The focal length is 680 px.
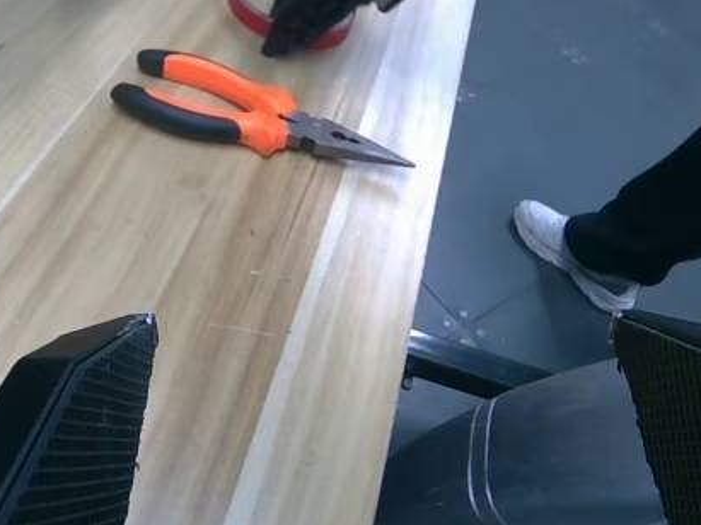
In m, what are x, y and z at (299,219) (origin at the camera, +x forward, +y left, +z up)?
(0.330, 0.025, 0.021)

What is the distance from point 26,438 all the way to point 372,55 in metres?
0.402

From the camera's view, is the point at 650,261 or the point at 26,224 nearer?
the point at 26,224

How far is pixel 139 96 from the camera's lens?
32.8 cm

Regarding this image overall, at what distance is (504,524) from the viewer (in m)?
0.405

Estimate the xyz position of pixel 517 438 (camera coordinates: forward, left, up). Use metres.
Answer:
(0.391, -0.096, -0.103)

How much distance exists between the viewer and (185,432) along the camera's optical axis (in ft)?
0.809

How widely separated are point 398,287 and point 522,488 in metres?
0.152

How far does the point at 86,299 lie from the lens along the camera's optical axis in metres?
0.267

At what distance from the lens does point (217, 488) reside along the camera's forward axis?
237 millimetres

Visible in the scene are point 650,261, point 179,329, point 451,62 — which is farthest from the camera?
point 650,261

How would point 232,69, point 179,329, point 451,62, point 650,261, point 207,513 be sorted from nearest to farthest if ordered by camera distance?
point 207,513
point 179,329
point 232,69
point 451,62
point 650,261

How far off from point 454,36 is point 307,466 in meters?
0.339

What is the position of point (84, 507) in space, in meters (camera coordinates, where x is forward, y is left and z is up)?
(0.073, 0.029, -0.027)

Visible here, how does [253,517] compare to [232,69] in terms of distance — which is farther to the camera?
[232,69]

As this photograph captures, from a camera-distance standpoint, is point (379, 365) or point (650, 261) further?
point (650, 261)

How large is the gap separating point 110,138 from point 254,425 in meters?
0.161

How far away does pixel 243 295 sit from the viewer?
29.2 cm

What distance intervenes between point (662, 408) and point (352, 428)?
0.189 m

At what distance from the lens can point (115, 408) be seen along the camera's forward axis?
8.3cm

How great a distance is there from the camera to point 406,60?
44.3 centimetres

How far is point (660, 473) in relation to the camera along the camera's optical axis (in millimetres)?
92

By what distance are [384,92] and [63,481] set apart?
37.2 cm
